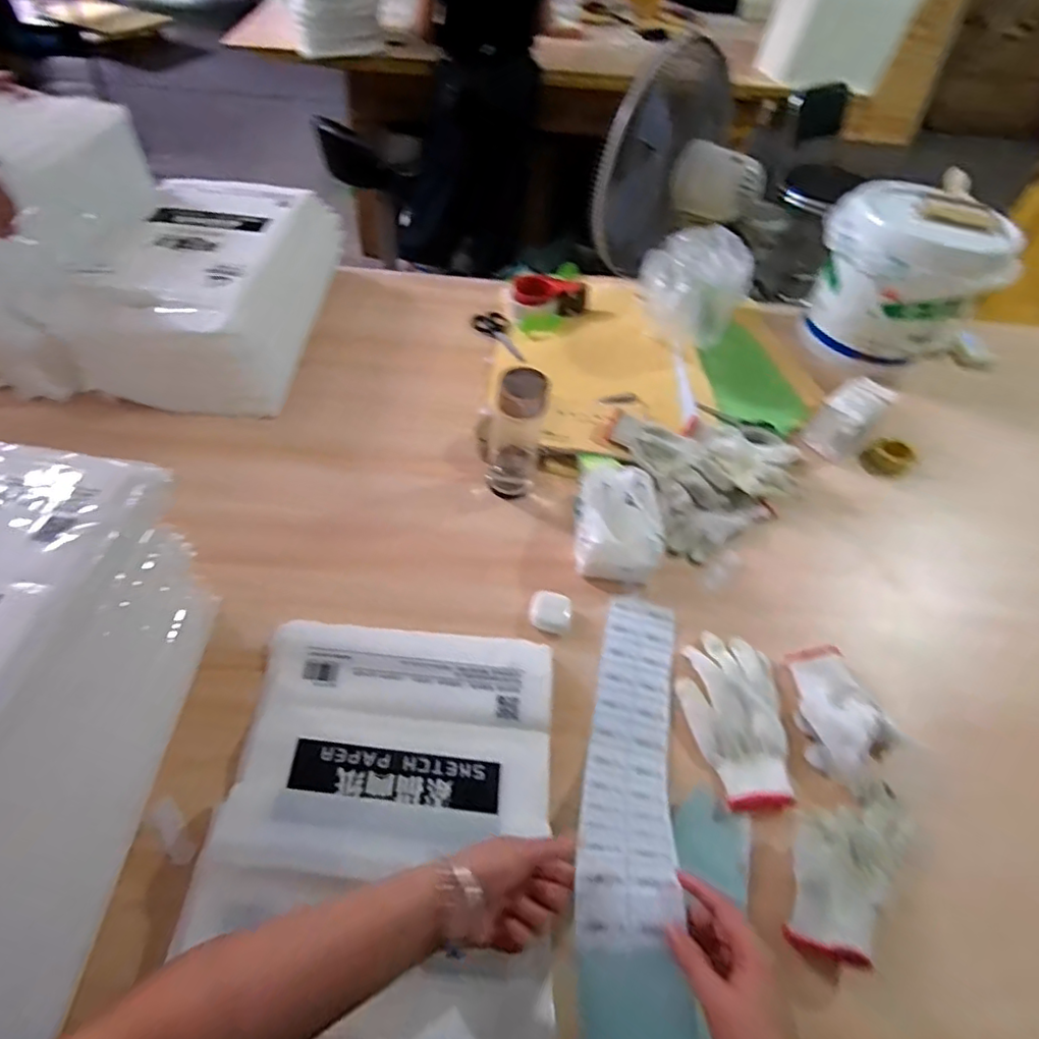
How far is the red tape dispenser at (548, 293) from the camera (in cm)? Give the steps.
Edges: (510, 288), (587, 299)
Actual size ≈ 14.4 cm
Apparent size = √((587 − 510)² + (299 − 288)²) = 78 px
Focal length ≈ 600 px
Depth = focal length × actual size ÷ apparent size = 600 × 14.4 ÷ 78 = 110.8 cm
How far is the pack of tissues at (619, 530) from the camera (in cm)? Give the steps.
Edges: (617, 462), (618, 584)
Actual size ≈ 16.2 cm
Apparent size = √((618 − 617)² + (584 − 462)²) = 122 px
Depth = focal length × actual size ÷ apparent size = 600 × 16.2 ÷ 122 = 79.7 cm
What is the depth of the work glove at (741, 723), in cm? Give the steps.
Edges: (711, 633), (759, 813)
Actual size ≈ 20.3 cm
Apparent size = √((759 − 711)² + (813 − 633)²) = 186 px
Depth = focal length × actual size ÷ apparent size = 600 × 20.3 ÷ 186 = 65.5 cm
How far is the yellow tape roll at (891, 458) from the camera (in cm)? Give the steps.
Edges: (858, 455), (917, 461)
Actual size ≈ 9.3 cm
Apparent size = √((917 − 858)² + (461 − 455)²) = 59 px
Depth = focal length × actual size ÷ apparent size = 600 × 9.3 ÷ 59 = 94.6 cm
